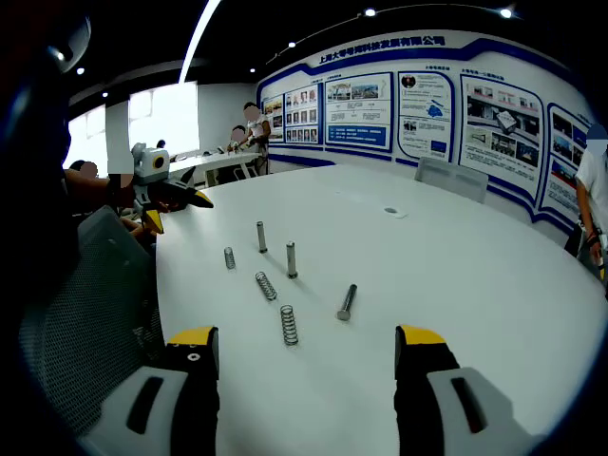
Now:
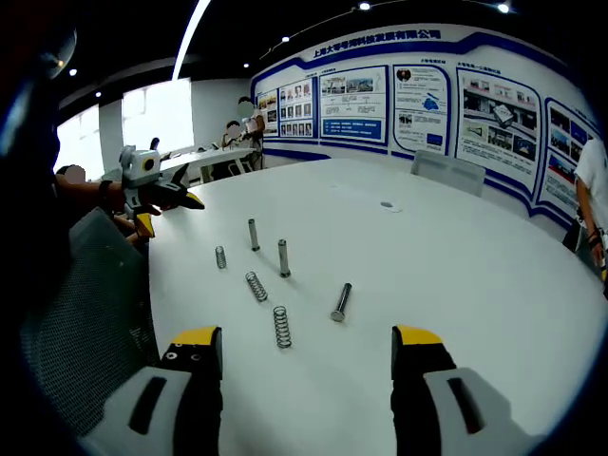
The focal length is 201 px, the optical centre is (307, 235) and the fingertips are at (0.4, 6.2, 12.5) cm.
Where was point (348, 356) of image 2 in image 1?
[352, 354]
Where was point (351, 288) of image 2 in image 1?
[356, 289]
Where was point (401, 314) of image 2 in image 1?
[404, 315]
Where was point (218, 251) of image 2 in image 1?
[226, 252]
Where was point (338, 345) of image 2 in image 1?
[343, 344]
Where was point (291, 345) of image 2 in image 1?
[297, 342]
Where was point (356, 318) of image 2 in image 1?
[361, 318]
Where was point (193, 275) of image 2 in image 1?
[201, 275]
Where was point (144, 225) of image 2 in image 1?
[153, 221]
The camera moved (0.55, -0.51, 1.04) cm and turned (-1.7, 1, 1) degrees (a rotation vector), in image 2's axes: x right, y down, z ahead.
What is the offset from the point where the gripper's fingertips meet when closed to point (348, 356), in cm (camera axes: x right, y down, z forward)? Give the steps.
Same point in image 1: (352, 354)
Lens distortion: too large to triangulate
Depth ≈ 17.9 cm
Right of the camera ≈ 4.2 cm
Down from the camera ≈ 12.7 cm
Offset = (right, down, depth) − fingertips = (4.2, 12.7, 17.9) − (0.4, 6.2, 12.5) = (3.8, 6.5, 5.4) cm
Would the fingertips close on that exact spot? no
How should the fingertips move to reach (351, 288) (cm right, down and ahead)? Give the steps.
Same point in image 1: (356, 289)
Lens distortion: small
Without the rotation = (356, 289) rotated by (1.7, -1, -1) degrees = (353, 282)
Parallax in y = 282 − 288 = -6 px, too small to triangulate
Depth ≈ 27.0 cm
Right of the camera ≈ 6.2 cm
Down from the camera ≈ 7.4 cm
Offset = (right, down, depth) − fingertips = (6.2, 7.4, 27.0) − (0.4, 6.2, 12.5) = (5.8, 1.2, 14.5) cm
Would the fingertips close on that exact spot? no
